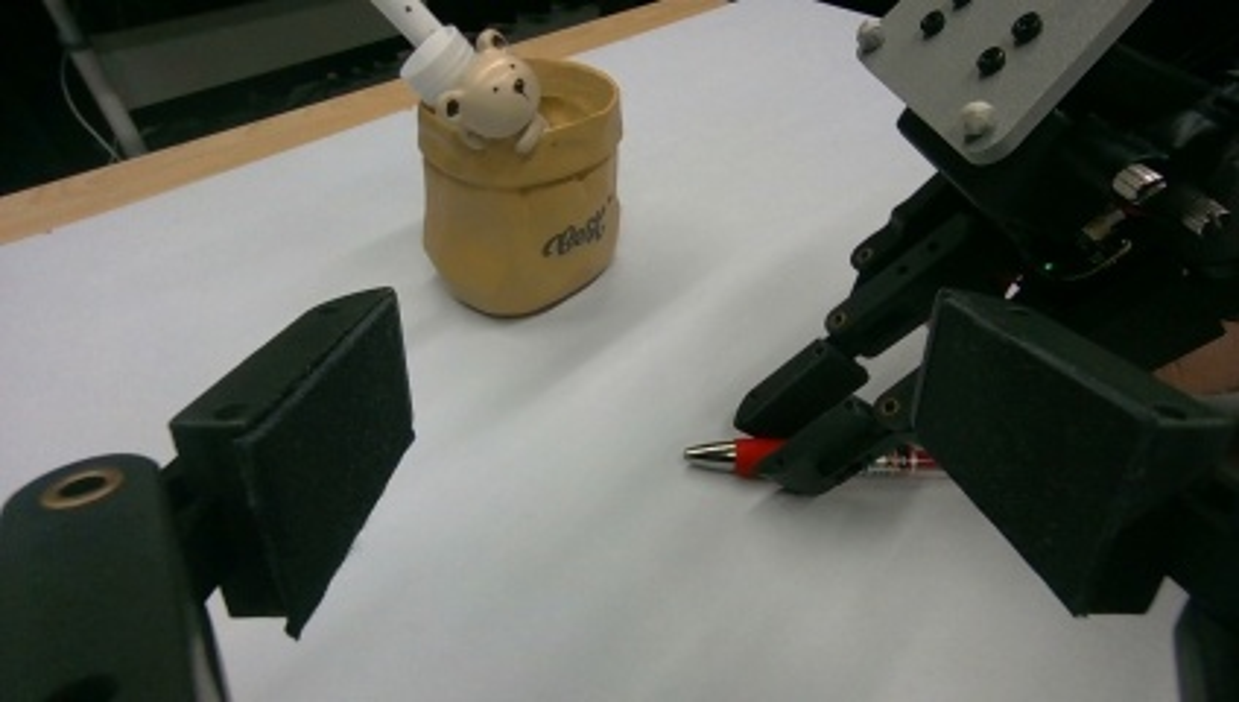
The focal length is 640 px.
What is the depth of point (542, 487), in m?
0.207
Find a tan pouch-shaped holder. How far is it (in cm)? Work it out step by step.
Position in the image: (521, 212)
Edges: (428, 187), (615, 187)
Size in pixels = 615 - 428 = 187 px
Real size ≈ 7.2 cm
Distance = focal length × real size / size in pixels = 640 × 7.2 / 187 = 24.6 cm
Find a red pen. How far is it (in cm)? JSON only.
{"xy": [734, 457], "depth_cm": 20.6}
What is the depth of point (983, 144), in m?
0.125
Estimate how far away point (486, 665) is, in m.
0.167
